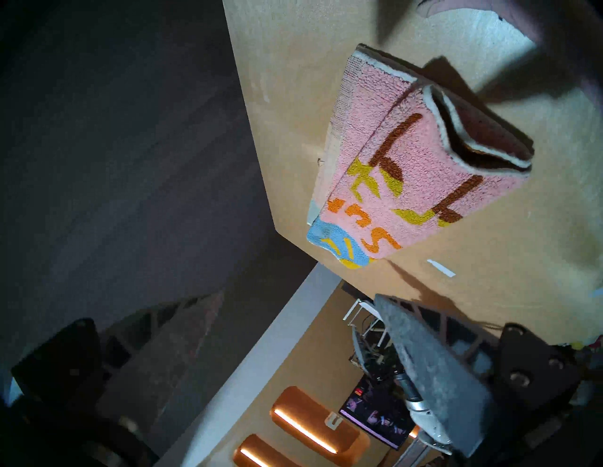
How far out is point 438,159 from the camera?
175 mm

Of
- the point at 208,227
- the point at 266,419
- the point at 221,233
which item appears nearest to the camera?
the point at 208,227

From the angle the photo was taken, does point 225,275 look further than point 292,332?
Yes

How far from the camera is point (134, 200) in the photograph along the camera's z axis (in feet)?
2.695

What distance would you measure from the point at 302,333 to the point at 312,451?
4.557ft

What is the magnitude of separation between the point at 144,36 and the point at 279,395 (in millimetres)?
2483

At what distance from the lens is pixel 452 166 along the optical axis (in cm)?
17.1

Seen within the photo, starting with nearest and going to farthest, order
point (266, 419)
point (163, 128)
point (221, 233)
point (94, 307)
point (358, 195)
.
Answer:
1. point (358, 195)
2. point (163, 128)
3. point (94, 307)
4. point (221, 233)
5. point (266, 419)

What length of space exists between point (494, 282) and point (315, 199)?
291 mm

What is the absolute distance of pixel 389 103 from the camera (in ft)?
0.563

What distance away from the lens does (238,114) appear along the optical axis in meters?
1.005

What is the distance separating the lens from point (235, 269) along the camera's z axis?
6.411ft

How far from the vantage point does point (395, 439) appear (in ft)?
5.197

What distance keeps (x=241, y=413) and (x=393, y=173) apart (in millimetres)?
1670

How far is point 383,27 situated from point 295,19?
0.080 meters

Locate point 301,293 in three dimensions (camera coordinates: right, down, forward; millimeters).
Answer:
(23, 424, 1576)

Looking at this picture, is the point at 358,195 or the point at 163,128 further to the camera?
the point at 163,128

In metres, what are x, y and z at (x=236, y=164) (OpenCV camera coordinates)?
(-0.328, -0.356, 1.194)

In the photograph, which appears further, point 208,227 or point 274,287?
point 274,287

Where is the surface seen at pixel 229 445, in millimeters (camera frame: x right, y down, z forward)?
(-615, 1916, 1717)

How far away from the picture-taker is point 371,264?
1.554 ft

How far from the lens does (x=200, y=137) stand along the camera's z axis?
91.5cm

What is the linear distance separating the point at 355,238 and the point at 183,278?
4.370 feet
